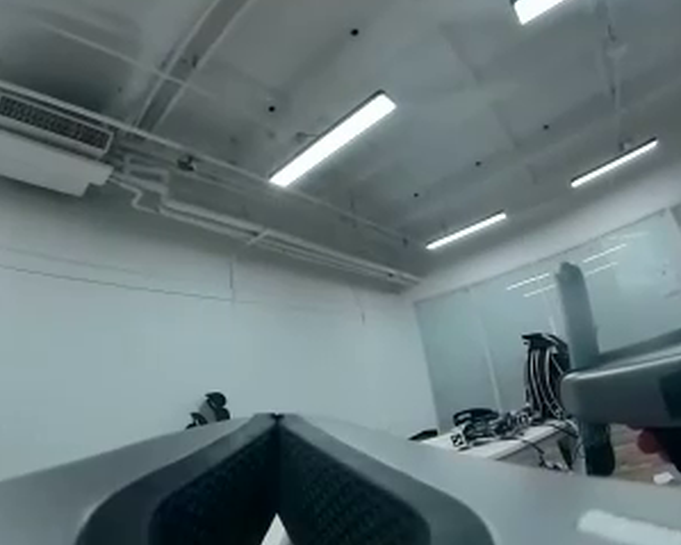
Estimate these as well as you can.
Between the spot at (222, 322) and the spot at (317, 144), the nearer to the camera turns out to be the spot at (317, 144).
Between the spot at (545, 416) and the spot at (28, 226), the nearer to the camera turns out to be the spot at (545, 416).
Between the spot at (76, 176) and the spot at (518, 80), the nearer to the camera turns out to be the spot at (76, 176).
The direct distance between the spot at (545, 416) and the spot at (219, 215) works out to 23 feet.
